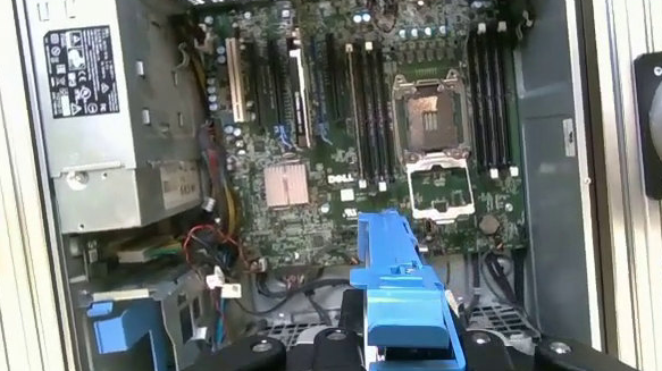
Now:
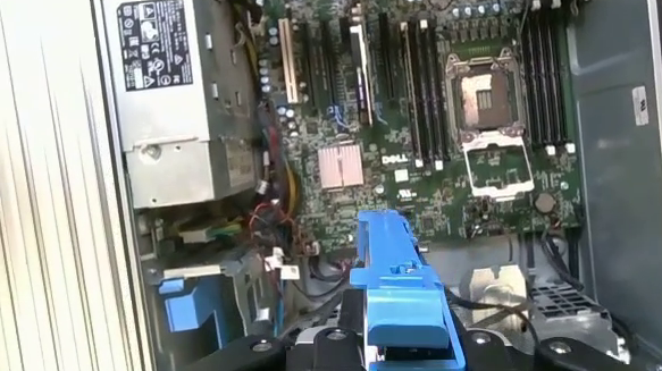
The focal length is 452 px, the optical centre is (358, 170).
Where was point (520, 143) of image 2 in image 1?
[464, 165]
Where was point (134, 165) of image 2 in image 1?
[62, 191]
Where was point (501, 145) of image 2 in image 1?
[445, 167]
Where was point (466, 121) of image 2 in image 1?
[411, 143]
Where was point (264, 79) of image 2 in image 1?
[211, 98]
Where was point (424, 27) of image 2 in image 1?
[369, 49]
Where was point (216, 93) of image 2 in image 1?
[147, 119]
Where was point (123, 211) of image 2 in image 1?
[49, 237]
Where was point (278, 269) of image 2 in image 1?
[219, 288]
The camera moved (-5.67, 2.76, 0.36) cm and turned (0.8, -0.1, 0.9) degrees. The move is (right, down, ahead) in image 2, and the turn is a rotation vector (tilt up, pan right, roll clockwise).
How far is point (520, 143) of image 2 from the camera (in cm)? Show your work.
Same point in image 1: (464, 165)
Lens distortion: small
With the camera's turn undone = (464, 165) rotated by (-0.8, 0.1, -0.9) degrees = (465, 170)
Disparity in x = 465 − 520 = -55 px
Pixels from centre = 465 − 358 = 107 px
Depth = (focal length × move right − pixels from centre × move ahead) / disparity = (452 × (-5.67) − 107 × 0.36) / (-55) = (-2562.84 − 38.52) / (-55) = -2601.36 / (-55) = 47.3 cm
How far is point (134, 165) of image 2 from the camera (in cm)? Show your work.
Same point in image 1: (62, 191)
Lens distortion: small
With the camera's turn undone = (62, 191) rotated by (-0.8, 0.1, -0.9) degrees = (63, 202)
Disparity in x = 63 − 134 = -71 px
Pixels from centre = 63 − 358 = -295 px
Depth = (focal length × move right − pixels from centre × move ahead) / disparity = (452 × (-5.67) − (-295) × 0.36) / (-71) = (-2562.84 − (-106.2)) / (-71) = -2456.64 / (-71) = 34.6 cm
